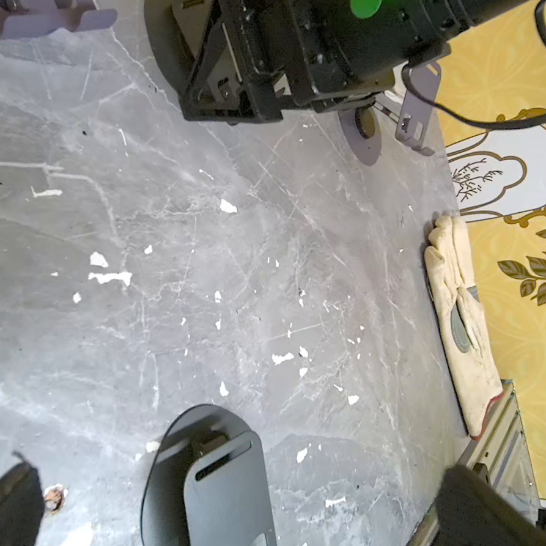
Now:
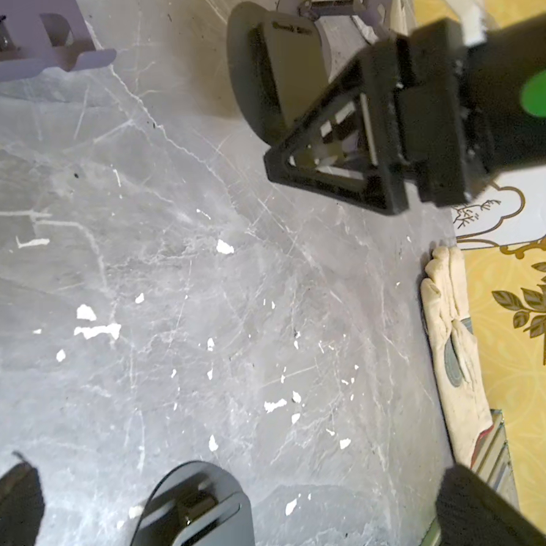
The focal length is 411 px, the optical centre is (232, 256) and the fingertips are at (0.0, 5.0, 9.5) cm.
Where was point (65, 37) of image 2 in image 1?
[70, 2]
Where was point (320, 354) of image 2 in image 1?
[325, 313]
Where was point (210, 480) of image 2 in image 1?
[222, 423]
